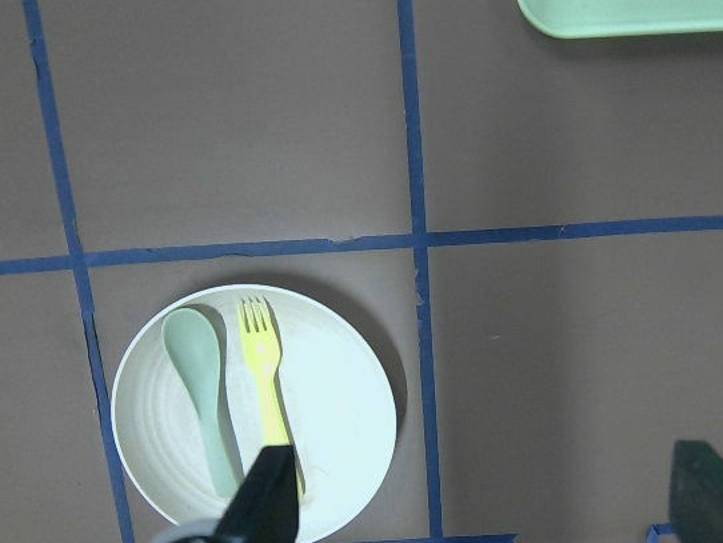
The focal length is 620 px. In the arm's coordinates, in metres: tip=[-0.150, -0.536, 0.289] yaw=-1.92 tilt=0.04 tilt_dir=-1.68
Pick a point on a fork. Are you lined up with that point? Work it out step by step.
Fork: pixel (271, 391)
Spot straight below the gripper: (447, 283)
Error right in the image: about -0.128 m
Error up in the image: about -0.075 m
Image right, in the arm's axes = (cos(yaw), sin(yaw)) = (cos(-1.92), sin(-1.92)) = (-0.342, -0.940)
Image up, in the arm's axes = (-sin(yaw), cos(yaw)) = (0.940, -0.342)
Move = error right * image right + error up * image up = -0.128 * (-0.342, -0.940) + (-0.075) * (0.940, -0.342) = (-0.027, 0.146) m
Goal = tip + move = (-0.150, -0.536) + (-0.027, 0.146) = (-0.177, -0.390) m
Length of the move = sqrt((-0.027)^2 + 0.146^2) = 0.148 m
Lined up (within 0.02 m)? 0.148 >= 0.02, so no
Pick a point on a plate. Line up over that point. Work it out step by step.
Plate: pixel (340, 410)
Spot straight below the gripper: (447, 283)
Error right in the image: about -0.080 m
Error up in the image: about -0.093 m
Image right, in the arm's axes = (cos(yaw), sin(yaw)) = (cos(-1.92), sin(-1.92)) = (-0.342, -0.940)
Image up, in the arm's axes = (-sin(yaw), cos(yaw)) = (0.940, -0.342)
Move = error right * image right + error up * image up = -0.080 * (-0.342, -0.940) + (-0.093) * (0.940, -0.342) = (-0.060, 0.107) m
Goal = tip + move = (-0.150, -0.536) + (-0.060, 0.107) = (-0.210, -0.429) m
Length of the move = sqrt((-0.060)^2 + 0.107^2) = 0.123 m
Already lined up (within 0.02 m)? 0.123 >= 0.02, so no
